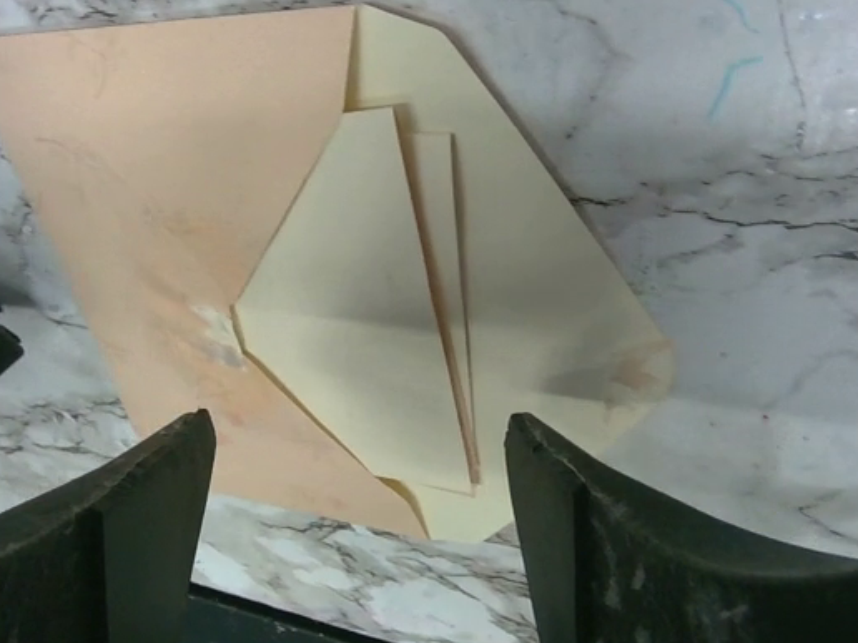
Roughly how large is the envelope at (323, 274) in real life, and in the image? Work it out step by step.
Actual size ≈ 16.6 cm
Edges: (147, 23), (501, 526)
Size in pixels = √((501 − 147)² + (526 − 23)²) = 615 px
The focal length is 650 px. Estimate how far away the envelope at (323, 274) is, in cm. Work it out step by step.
Depth = focal length × actual size ÷ size in pixels = 650 × 16.6 ÷ 615 = 17.5 cm
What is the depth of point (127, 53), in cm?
15.0
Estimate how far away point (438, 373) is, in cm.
17.2
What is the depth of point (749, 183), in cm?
12.0
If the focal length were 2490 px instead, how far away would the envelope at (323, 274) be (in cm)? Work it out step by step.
Depth = focal length × actual size ÷ size in pixels = 2490 × 16.6 ÷ 615 = 67.2 cm
